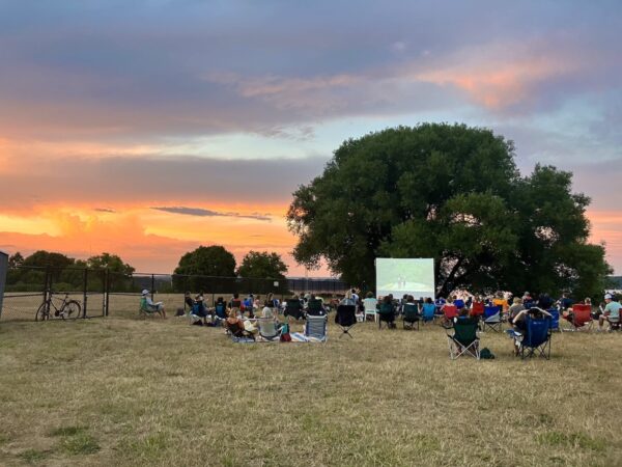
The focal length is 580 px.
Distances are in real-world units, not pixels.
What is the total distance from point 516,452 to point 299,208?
3608 cm

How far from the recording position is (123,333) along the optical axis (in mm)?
15398

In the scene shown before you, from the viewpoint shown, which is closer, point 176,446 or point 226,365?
point 176,446

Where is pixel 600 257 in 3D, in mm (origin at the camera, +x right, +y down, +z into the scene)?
(16873, 1419, 33750)

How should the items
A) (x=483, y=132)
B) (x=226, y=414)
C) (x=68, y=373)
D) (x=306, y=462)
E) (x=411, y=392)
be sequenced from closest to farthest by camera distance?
(x=306, y=462) → (x=226, y=414) → (x=411, y=392) → (x=68, y=373) → (x=483, y=132)

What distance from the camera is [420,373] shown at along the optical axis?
951 centimetres

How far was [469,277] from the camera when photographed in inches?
1455

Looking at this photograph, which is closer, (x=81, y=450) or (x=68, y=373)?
(x=81, y=450)

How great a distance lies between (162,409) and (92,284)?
24833 mm

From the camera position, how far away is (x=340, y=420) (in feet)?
20.1

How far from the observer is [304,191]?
134 ft

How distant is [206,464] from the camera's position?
4.73m

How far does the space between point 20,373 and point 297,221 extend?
106 feet

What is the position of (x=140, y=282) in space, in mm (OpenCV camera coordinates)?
(-8119, 2344, 27594)

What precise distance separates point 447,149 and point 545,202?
655 centimetres

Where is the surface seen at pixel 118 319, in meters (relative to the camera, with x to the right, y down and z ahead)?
(-6.74, 3.00, 20.33)

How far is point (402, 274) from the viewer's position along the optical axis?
25828mm

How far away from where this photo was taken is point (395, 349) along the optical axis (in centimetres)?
1319

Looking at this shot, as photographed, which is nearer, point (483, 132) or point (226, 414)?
point (226, 414)

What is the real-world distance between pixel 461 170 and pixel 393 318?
17216 mm

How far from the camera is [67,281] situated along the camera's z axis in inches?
1033

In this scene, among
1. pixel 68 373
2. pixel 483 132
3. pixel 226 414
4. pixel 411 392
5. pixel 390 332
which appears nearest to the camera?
pixel 226 414

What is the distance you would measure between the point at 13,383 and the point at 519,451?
22.2 feet
